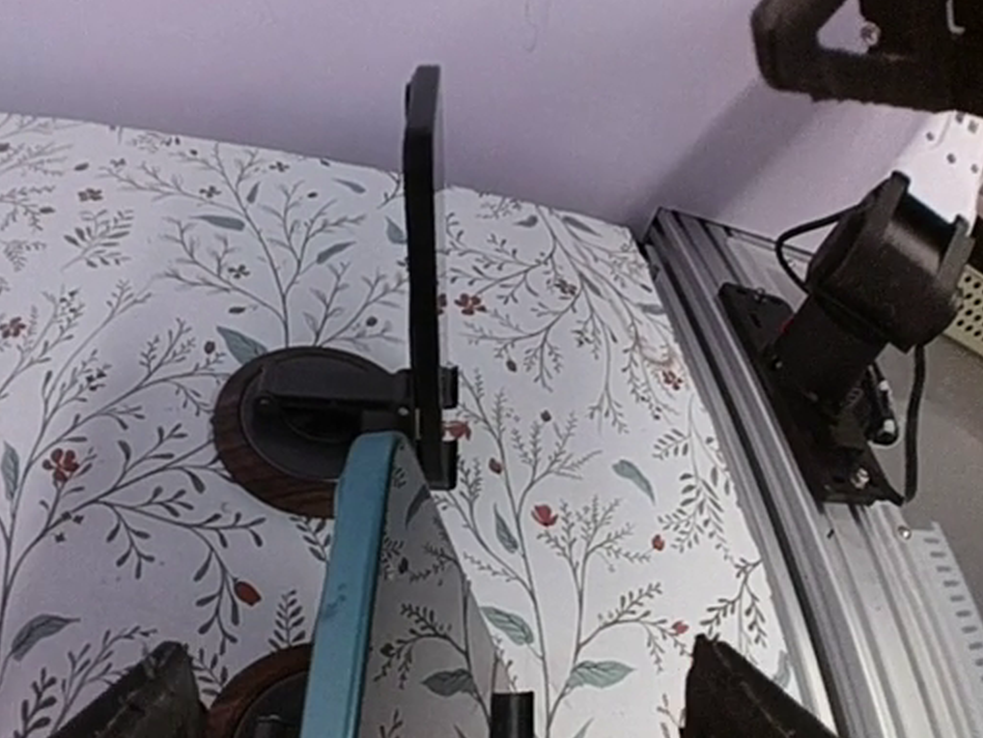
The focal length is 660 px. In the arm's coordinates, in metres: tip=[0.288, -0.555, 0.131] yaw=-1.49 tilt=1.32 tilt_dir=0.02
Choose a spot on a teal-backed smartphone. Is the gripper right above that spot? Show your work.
Teal-backed smartphone: at (404, 677)
Where the gripper would land: (428, 701)
Gap right in the picture: about -0.006 m
Gap up in the picture: about 0.003 m
Picture right, in the arm's axes = (cos(yaw), sin(yaw)) = (cos(-1.49), sin(-1.49)) = (0.081, -0.997)
Picture up, in the arm's axes = (-sin(yaw), cos(yaw)) = (0.997, 0.081)
Move = gap right * picture right + gap up * picture up = -0.006 * (0.081, -0.997) + 0.003 * (0.997, 0.081) = (0.003, 0.006) m
Goal = tip + move = (0.288, -0.555) + (0.003, 0.006) = (0.291, -0.549) m
Distance to move = sqrt(0.003^2 + 0.006^2) = 0.007 m
Lined up (within 0.02 m)? 0.007 < 0.02, so yes
